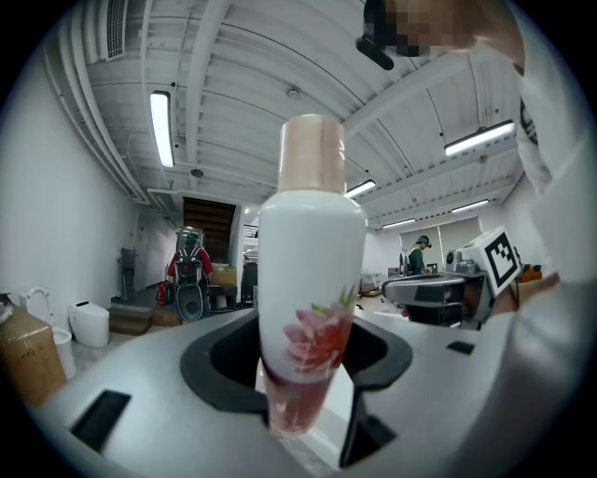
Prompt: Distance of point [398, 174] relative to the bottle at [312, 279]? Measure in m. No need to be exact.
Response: 3.53

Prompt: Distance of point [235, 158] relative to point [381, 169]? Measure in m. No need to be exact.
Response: 2.78

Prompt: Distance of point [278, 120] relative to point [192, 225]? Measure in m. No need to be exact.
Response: 3.62

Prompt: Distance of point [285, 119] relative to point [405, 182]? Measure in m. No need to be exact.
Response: 2.80

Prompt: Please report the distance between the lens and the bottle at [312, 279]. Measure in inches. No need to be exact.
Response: 2

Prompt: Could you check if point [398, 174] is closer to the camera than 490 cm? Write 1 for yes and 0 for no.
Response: 1

